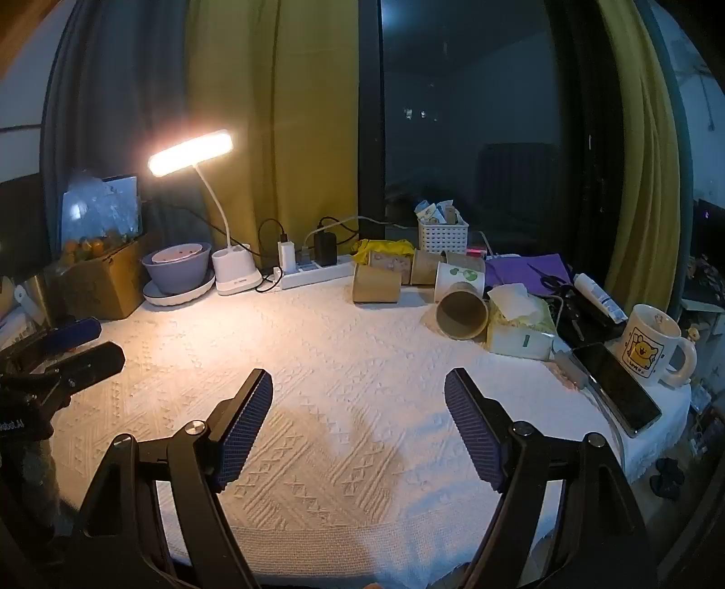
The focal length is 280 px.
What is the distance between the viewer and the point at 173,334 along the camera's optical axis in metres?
0.388

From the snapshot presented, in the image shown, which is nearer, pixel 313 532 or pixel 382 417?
pixel 313 532

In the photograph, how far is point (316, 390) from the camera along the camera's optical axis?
296 mm

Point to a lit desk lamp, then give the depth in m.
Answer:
[193, 152], 0.357 m

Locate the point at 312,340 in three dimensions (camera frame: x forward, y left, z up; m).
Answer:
(0.387, 0.067, -0.056)

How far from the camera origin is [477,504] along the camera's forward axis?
0.167m

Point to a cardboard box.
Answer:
[98,290]

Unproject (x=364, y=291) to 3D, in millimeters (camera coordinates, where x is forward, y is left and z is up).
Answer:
(458, -8, 15)

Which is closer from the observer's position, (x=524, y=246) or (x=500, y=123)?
(x=500, y=123)

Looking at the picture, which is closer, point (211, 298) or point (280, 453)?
point (280, 453)

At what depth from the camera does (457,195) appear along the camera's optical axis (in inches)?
31.65

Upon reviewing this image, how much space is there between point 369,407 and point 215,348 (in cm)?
24.1

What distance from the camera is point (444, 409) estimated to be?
0.265 meters

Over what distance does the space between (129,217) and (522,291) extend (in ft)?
2.660

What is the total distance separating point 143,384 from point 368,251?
1.547 ft

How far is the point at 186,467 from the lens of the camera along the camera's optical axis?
5.1cm

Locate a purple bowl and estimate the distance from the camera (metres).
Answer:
(179, 267), 0.469 metres

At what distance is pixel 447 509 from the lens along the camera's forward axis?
16.7 centimetres

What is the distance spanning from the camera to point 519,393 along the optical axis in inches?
10.61

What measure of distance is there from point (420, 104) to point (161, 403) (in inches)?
36.44

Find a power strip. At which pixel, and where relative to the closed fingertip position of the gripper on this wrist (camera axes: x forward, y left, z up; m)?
(313, 270), offset (0.438, 0.097, 0.098)

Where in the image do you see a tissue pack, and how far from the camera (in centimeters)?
(521, 326), 30.5 centimeters
